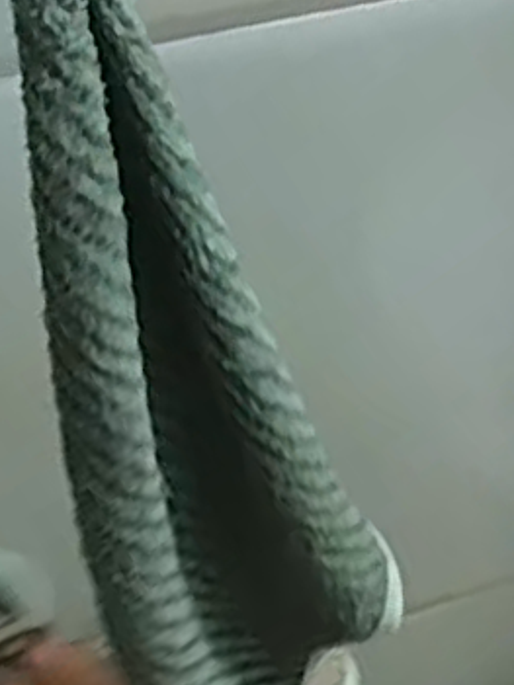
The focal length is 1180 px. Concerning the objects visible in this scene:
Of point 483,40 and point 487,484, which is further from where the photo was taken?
point 487,484

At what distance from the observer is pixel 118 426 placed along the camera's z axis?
10.88 inches

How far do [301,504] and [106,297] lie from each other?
0.104 metres

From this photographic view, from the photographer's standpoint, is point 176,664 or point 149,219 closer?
point 149,219

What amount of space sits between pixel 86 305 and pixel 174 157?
0.038 m

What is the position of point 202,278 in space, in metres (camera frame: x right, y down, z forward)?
(-0.013, -0.015, 0.274)

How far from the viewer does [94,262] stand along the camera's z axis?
252mm

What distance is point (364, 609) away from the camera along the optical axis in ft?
1.240

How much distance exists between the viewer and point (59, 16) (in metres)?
0.221

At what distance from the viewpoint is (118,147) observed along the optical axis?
0.816ft

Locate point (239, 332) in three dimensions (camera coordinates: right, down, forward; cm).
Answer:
(-0.4, -0.3, 28.7)

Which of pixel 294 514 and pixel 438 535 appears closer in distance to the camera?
pixel 294 514

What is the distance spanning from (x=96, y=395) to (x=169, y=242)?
3.9 centimetres

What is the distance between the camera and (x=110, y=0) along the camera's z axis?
230 mm

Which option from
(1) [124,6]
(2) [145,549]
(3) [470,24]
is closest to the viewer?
(1) [124,6]

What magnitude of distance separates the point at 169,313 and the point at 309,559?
0.101 metres

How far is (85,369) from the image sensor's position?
0.267m

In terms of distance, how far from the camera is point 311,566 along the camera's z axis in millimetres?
351

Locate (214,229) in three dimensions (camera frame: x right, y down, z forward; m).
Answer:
(-0.010, -0.026, 0.268)

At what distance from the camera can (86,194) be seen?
242 millimetres

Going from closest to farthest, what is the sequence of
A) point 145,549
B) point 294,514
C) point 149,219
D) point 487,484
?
point 149,219, point 145,549, point 294,514, point 487,484
